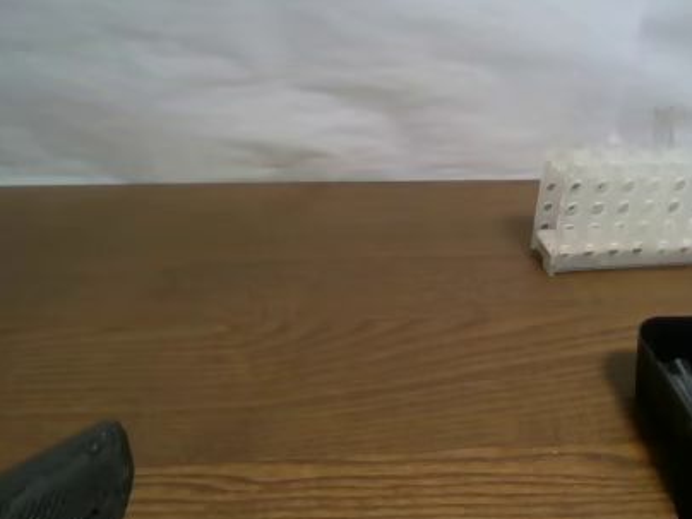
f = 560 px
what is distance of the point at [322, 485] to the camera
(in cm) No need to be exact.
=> About 29 centimetres.
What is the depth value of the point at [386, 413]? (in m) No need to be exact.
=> Estimated at 0.33 metres.
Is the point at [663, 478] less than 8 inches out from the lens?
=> Nope.
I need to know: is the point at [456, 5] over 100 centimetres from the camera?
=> Nope.
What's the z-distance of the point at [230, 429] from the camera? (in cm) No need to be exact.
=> 33 centimetres from the camera.
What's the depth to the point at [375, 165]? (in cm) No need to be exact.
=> I'd say 63 centimetres.
